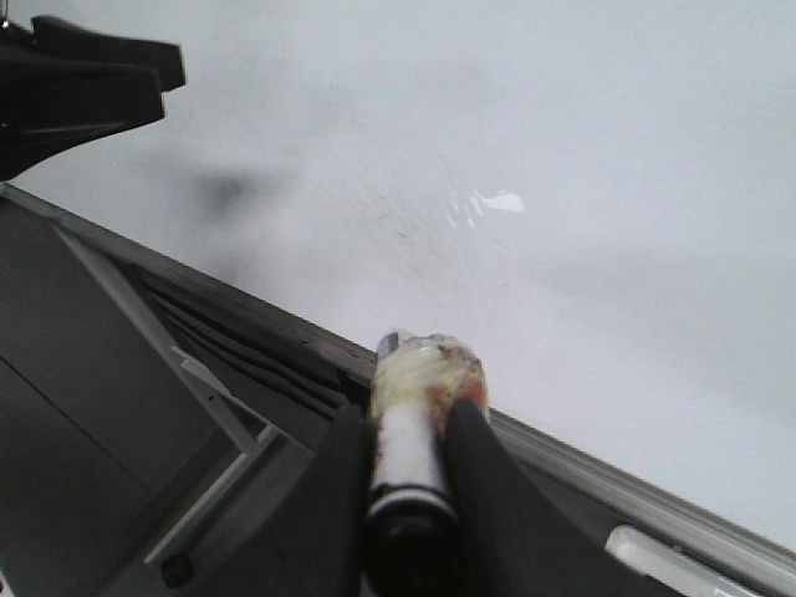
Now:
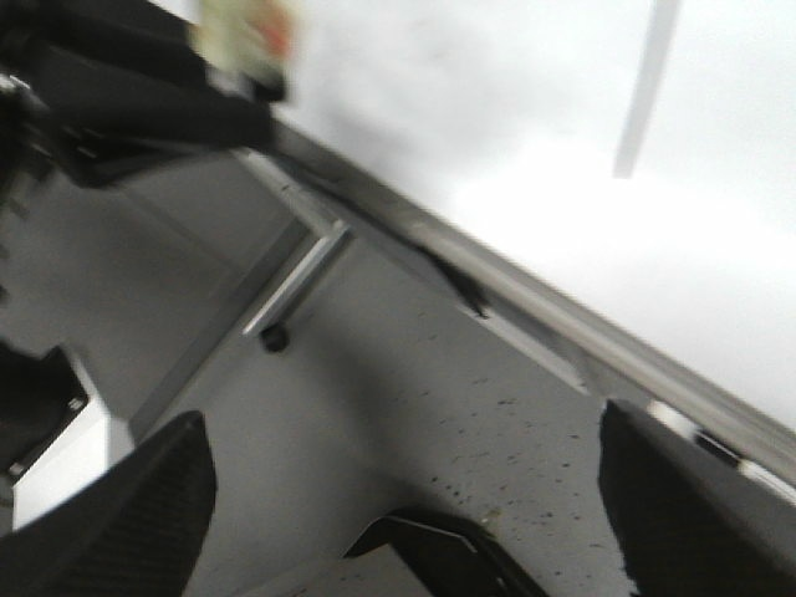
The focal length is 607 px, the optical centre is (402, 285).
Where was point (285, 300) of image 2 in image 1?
[194, 525]
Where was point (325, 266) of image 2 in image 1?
[241, 486]
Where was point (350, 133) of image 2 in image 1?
[317, 305]
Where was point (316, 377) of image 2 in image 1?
out of view
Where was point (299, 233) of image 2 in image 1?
[218, 448]
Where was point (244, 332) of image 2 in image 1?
[145, 562]
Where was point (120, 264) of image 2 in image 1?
[17, 479]
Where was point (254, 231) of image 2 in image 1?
[170, 446]
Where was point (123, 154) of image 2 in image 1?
moved
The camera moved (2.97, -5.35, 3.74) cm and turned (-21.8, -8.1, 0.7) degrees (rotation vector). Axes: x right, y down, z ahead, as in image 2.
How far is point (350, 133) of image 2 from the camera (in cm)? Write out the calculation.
Same point in image 1: (317, 305)
Lens distortion: small
Corrected for the turn = (317, 305) rotated by (21.8, 8.1, -0.7) degrees = (401, 66)
Shift in y = 66 - 133 = -67 px
Pixels from centre = 66 - 285 = -219 px
Depth = (focal length * move down - pixels from centre * move ahead) / shift = (607 * (-5.35) - (-219) * 3.74) / (-67) = (-3247.45 - (-819.06)) / (-67) = -2428.39 / (-67) = 36.2 cm
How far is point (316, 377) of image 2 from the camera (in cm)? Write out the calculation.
Same point in image 1: out of view, so can't triangulate
Estimated depth ~ 138.2 cm
